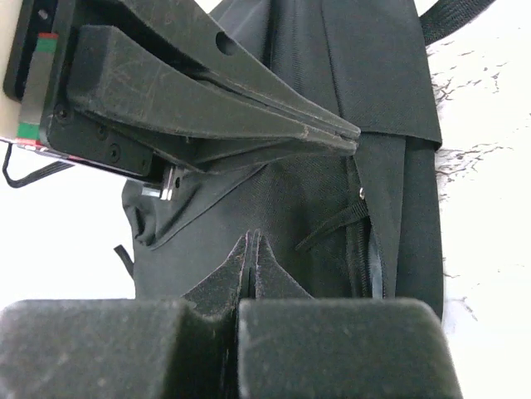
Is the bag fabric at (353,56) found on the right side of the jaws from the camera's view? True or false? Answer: True.
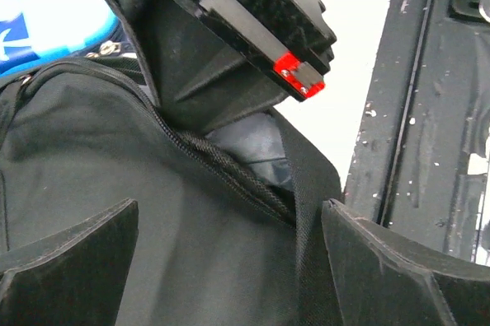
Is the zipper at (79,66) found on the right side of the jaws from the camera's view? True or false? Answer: False.
